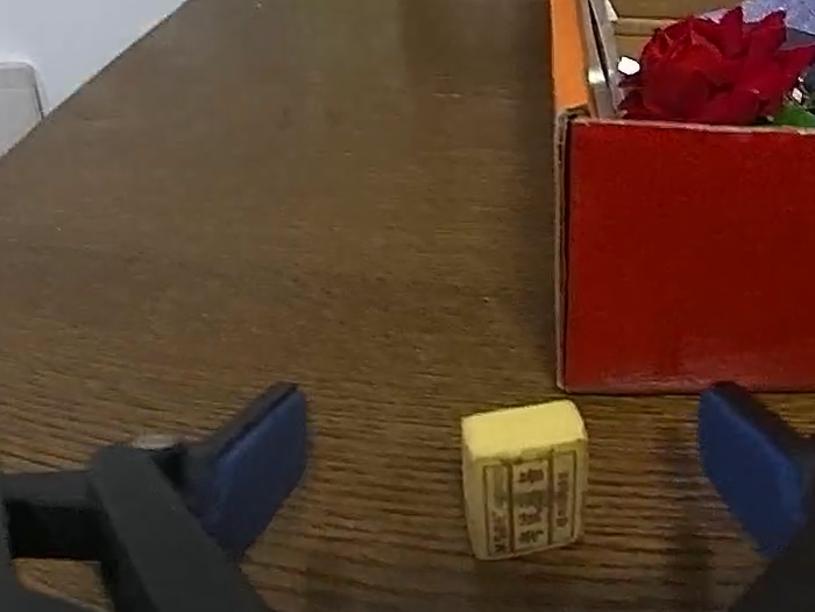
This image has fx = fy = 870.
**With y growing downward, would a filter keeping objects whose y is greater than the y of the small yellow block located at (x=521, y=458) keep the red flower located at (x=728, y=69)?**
no

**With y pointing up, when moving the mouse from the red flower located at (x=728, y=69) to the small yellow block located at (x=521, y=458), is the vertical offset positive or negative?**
negative

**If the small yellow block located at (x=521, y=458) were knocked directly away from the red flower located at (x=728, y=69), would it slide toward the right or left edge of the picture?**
left

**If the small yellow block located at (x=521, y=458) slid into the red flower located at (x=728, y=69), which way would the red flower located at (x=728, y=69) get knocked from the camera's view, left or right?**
right

